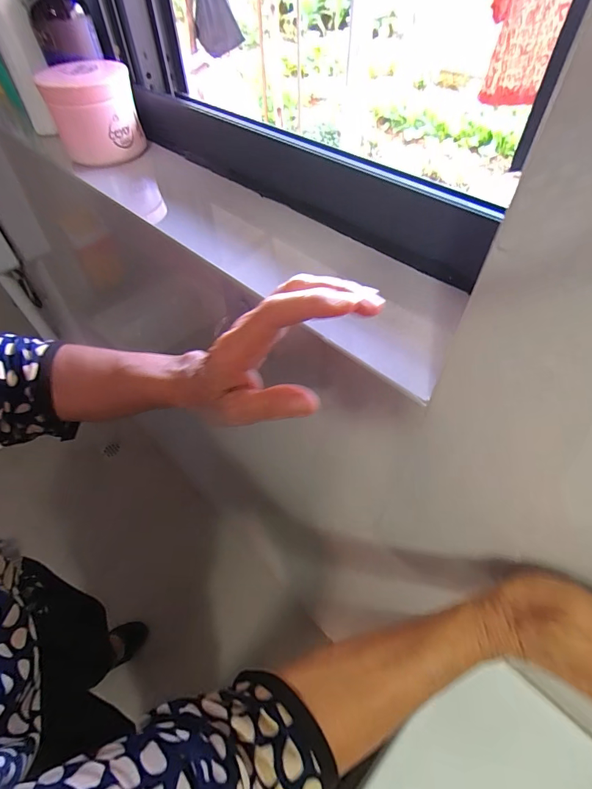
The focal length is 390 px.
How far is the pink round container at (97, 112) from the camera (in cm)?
48.4
